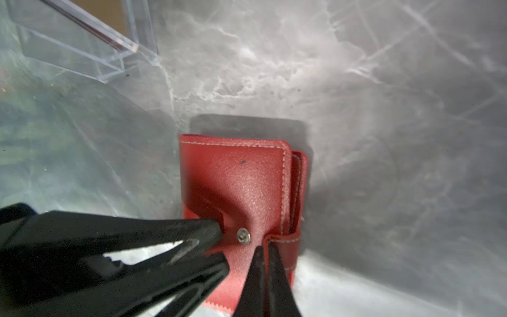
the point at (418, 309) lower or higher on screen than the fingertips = lower
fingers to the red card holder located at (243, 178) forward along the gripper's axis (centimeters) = 1.6
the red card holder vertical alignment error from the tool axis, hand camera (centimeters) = 3.5 up
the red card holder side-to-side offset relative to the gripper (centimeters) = 1.0 to the left
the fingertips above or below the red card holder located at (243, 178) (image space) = below
